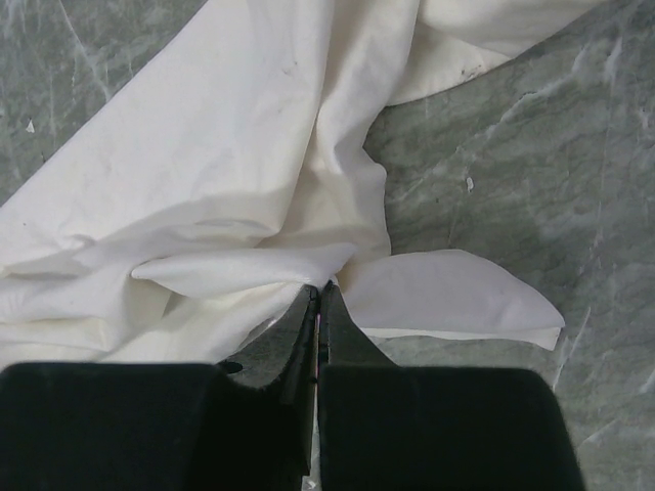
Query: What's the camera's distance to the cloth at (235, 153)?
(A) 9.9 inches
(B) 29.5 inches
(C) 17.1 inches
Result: (A) 9.9 inches
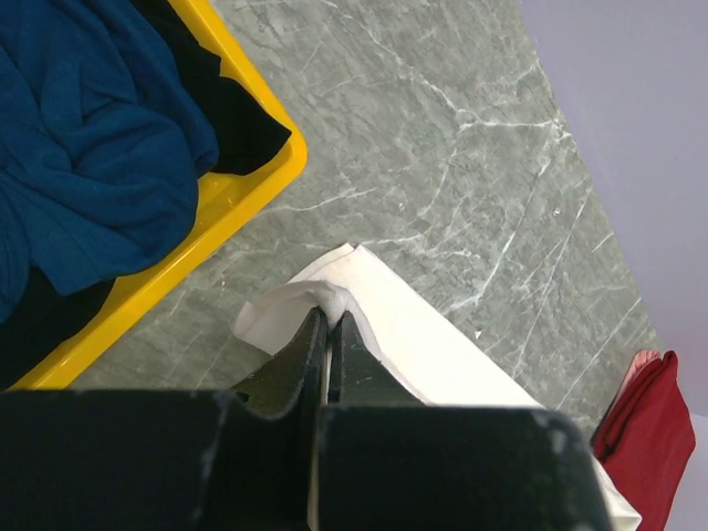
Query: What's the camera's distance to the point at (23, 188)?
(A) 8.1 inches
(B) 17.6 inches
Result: (A) 8.1 inches
